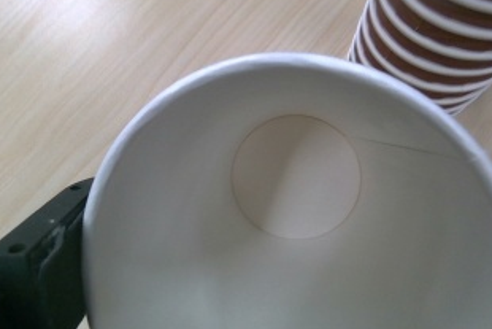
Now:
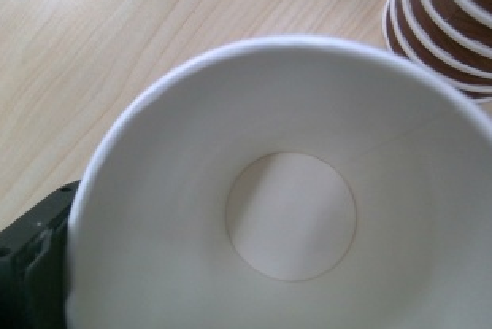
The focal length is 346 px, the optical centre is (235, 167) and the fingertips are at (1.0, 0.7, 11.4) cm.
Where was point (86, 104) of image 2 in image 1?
[110, 120]
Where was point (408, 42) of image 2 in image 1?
[384, 57]
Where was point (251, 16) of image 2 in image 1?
[252, 48]
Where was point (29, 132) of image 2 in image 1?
[61, 141]
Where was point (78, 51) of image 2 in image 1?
[106, 79]
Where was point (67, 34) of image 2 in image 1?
[97, 65]
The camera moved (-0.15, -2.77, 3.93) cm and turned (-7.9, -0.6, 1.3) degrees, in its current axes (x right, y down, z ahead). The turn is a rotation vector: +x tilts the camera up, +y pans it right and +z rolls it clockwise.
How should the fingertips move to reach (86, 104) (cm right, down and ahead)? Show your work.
Same point in image 1: (110, 120)
Lens distortion: small
Corrected for the turn = (110, 120) rotated by (7.9, 0.6, -1.3) degrees = (109, 73)
Shift in y = 73 - 104 = -31 px
Pixels from centre = 73 - 167 = -94 px
Depth = (focal length × move down - pixels from centre × move ahead) / shift = (346 × (-2.77) - (-94) × 3.93) / (-31) = (-958.42 - (-369.42)) / (-31) = -589 / (-31) = 19.0 cm
Right of the camera = (x - centre x) × depth / focal length = (86 - 235) × 19.0 / 346 = -8.2 cm
Down from the camera = (y - centre y) × depth / focal length = (104 - 167) × 19.0 / 346 = -3.5 cm
Offset = (right, down, depth) - fingertips = (-8.2, -3.5, 19.0) - (1.0, 0.7, 11.4) = (-9.2, -4.2, 7.6) cm
Would closing now pinch that exact spot? no
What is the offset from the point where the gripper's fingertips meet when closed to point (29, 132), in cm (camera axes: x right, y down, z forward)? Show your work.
Same point in image 1: (61, 141)
Lens distortion: small
Corrected for the turn = (61, 141) rotated by (7.9, 0.6, -1.3) degrees = (61, 96)
Shift in y = 96 - 132 = -36 px
Pixels from centre = 96 - 167 = -71 px
Depth = (focal length × move down - pixels from centre × move ahead) / shift = (346 × (-2.77) - (-71) × 3.93) / (-36) = (-958.42 - (-279.03)) / (-36) = -679.39 / (-36) = 18.9 cm
Right of the camera = (x - centre x) × depth / focal length = (29 - 235) × 18.9 / 346 = -11.3 cm
Down from the camera = (y - centre y) × depth / focal length = (132 - 167) × 18.9 / 346 = -1.9 cm
Offset = (right, down, depth) - fingertips = (-11.3, -1.9, 18.9) - (1.0, 0.7, 11.4) = (-12.3, -2.6, 7.5) cm
Would closing now pinch that exact spot? no
